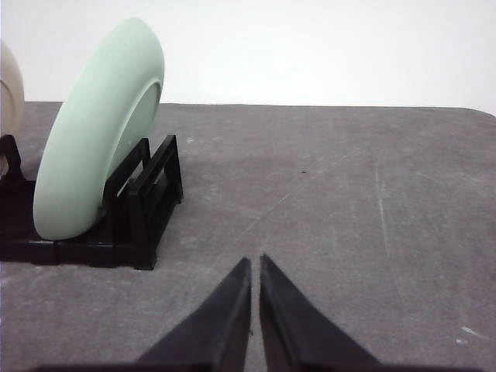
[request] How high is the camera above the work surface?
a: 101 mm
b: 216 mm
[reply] b: 216 mm
